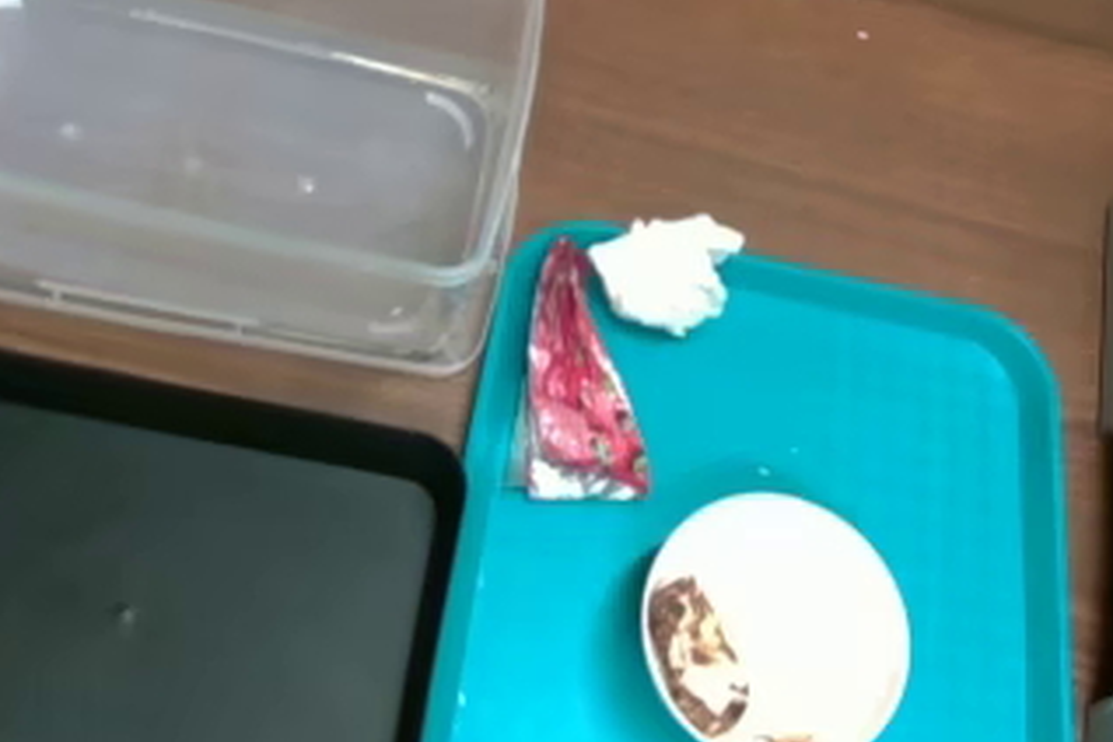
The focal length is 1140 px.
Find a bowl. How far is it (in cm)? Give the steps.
Pixel: (775, 628)
Edges: (642, 635), (908, 635)
Size in the image = 908 − 642 = 266 px
Actual size ≈ 12.0 cm
Distance from the camera = focal length × actual size ÷ size in the image = 1140 × 12.0 ÷ 266 = 51.4 cm
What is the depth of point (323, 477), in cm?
51.9
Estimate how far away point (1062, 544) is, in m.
0.571
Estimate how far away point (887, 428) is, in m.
0.592
